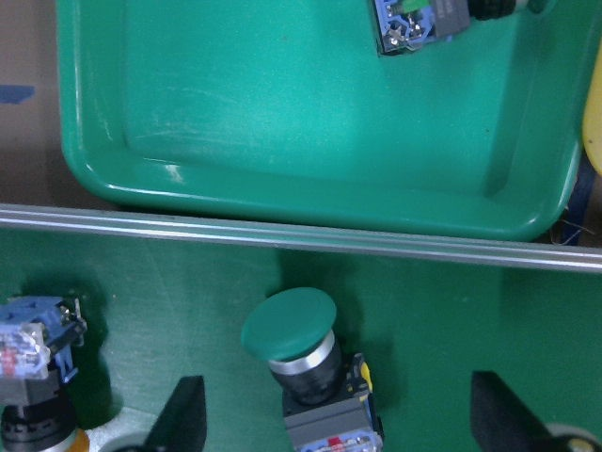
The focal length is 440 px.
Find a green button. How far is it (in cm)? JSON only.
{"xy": [292, 322], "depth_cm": 17.6}
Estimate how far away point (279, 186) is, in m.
0.233
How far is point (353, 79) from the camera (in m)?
0.223
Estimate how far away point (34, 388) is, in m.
0.186
